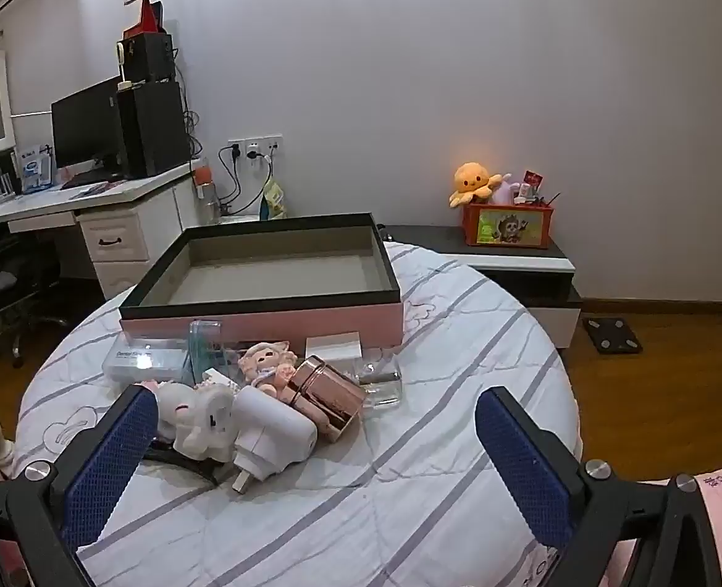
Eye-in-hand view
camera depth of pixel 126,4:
964mm
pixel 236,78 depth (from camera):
1333mm
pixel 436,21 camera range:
1166mm
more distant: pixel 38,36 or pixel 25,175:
pixel 25,175
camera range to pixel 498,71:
1233mm
